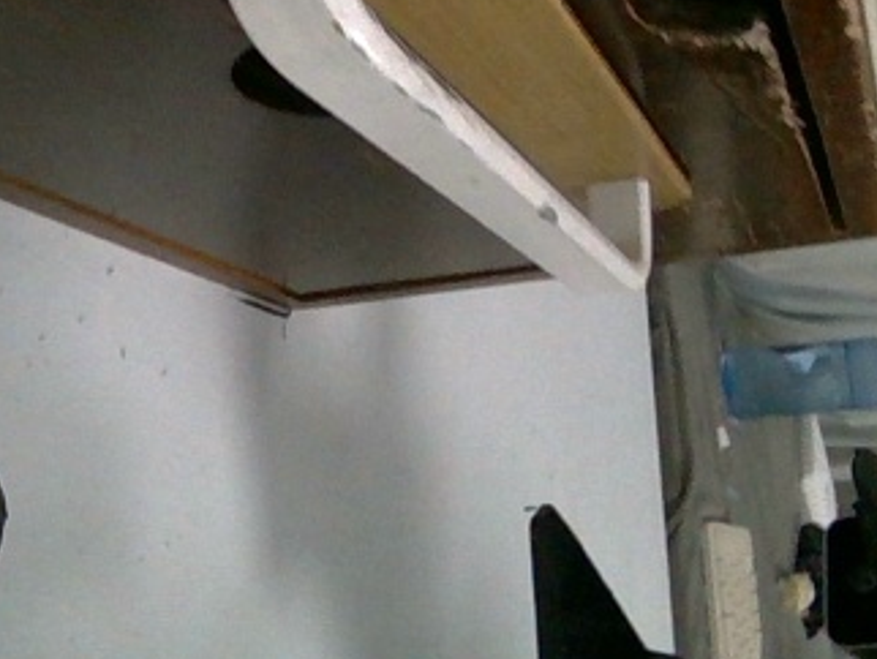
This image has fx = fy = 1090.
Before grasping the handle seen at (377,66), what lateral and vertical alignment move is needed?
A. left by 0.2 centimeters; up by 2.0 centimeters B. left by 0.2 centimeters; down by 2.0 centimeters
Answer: A
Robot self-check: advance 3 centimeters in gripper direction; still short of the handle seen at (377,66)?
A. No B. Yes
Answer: B
